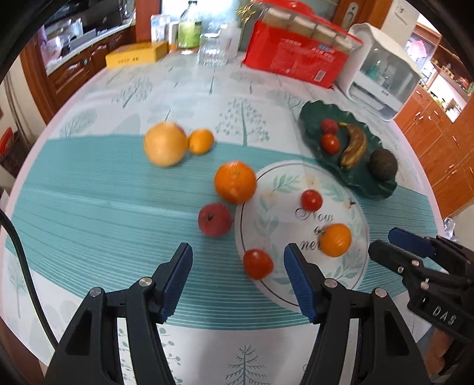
**Question:** Does the width of the red tomato at pixel <258, 264> exceed 0.4 in?
**Answer:** yes

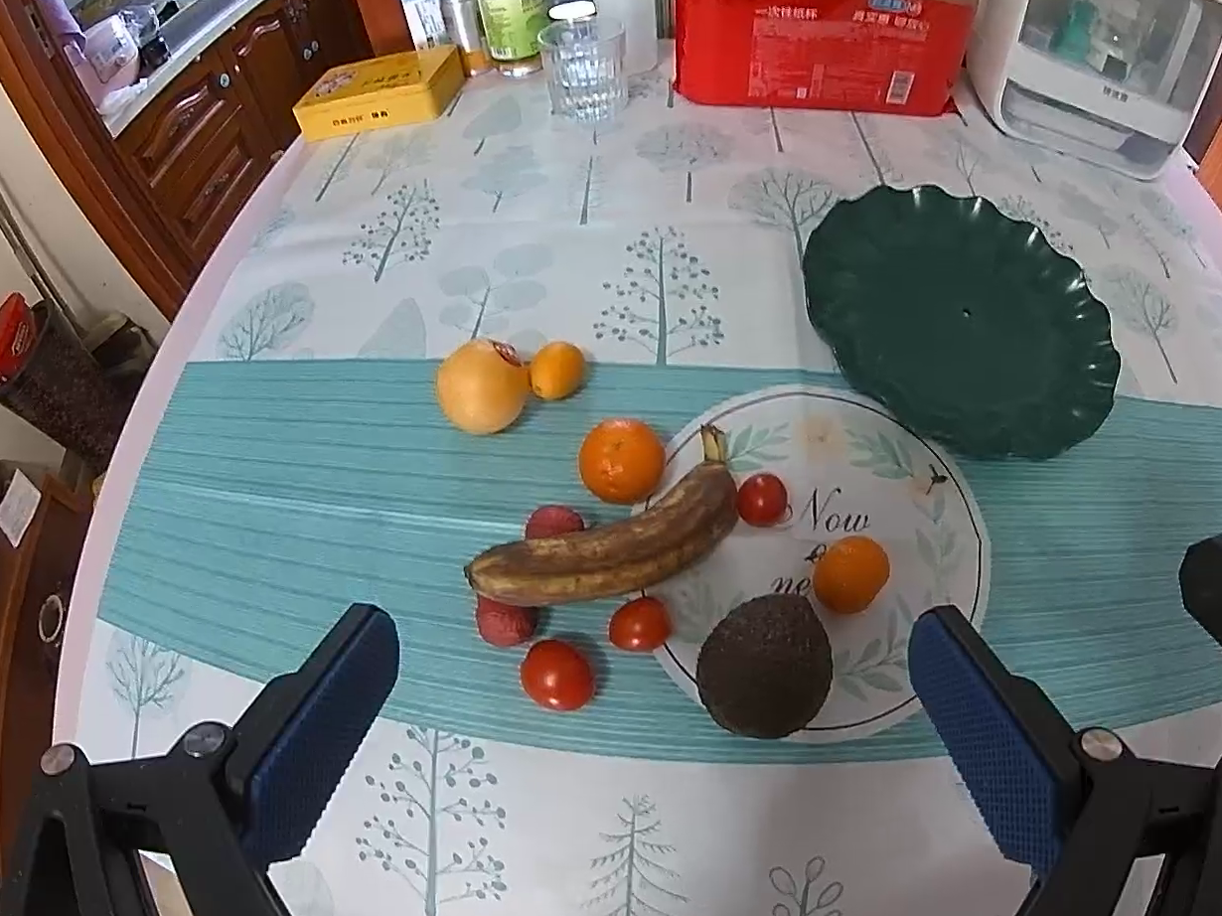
**Question:** Does the width of the tangerine at pixel <621, 458> exceed 0.8 in?
**Answer:** yes

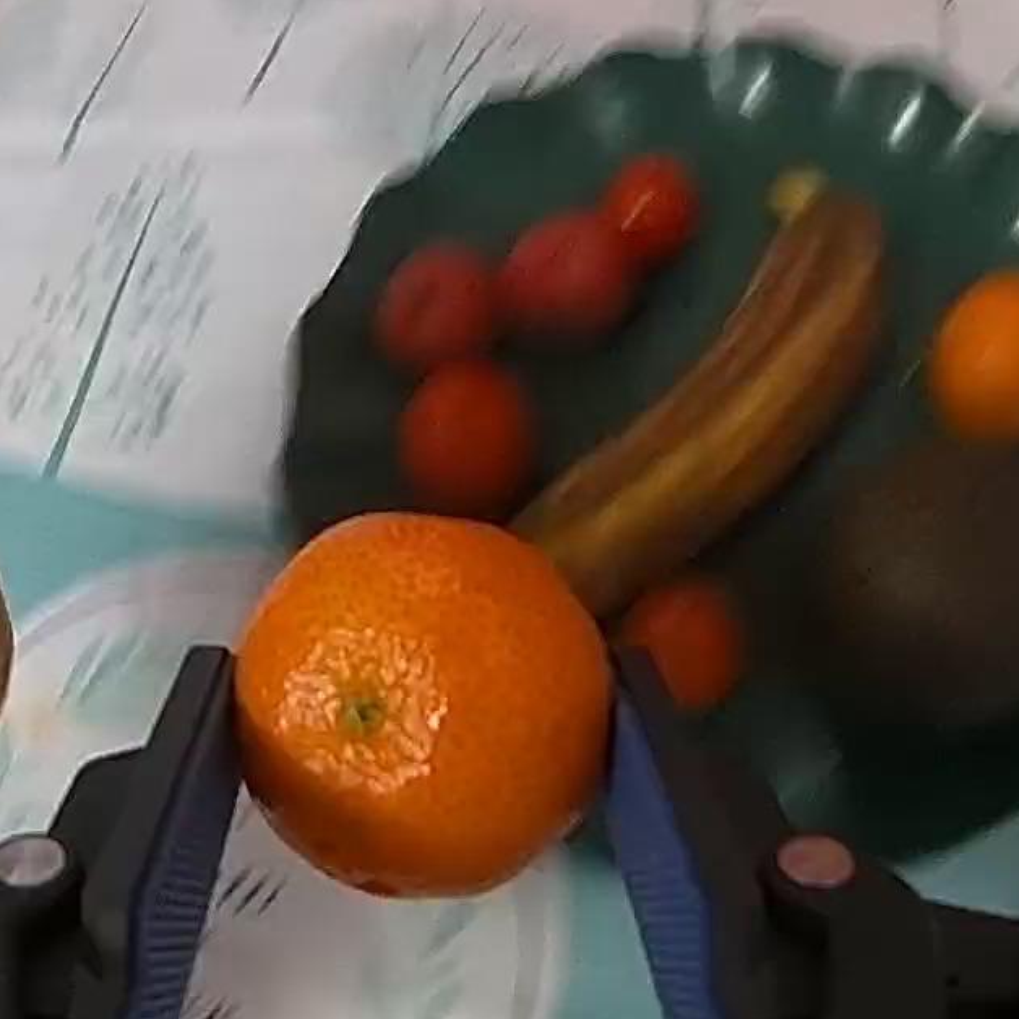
**Question:** Does the width of the bright tangerine at pixel <424, 701> exceed 3 in?
**Answer:** no

